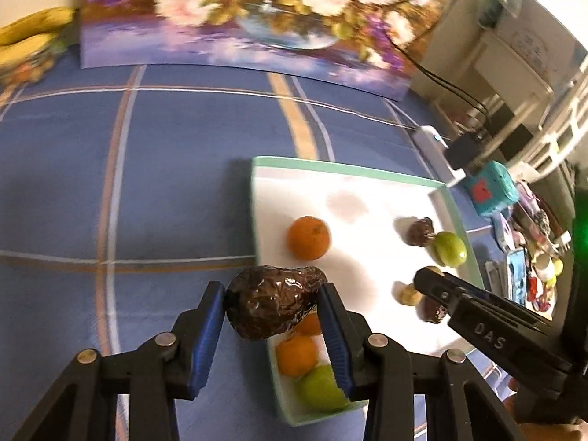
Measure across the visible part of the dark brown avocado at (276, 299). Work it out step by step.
Physical span ≈ 2.9 cm
Endpoints: (276, 266), (276, 334)
Span in pixels = 334 - 266 = 68 px
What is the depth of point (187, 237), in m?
0.22
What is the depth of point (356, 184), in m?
0.30
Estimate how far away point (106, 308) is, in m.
0.17
